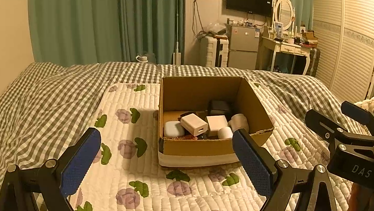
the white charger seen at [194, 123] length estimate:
6.3 cm
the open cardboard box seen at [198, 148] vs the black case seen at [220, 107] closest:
the open cardboard box
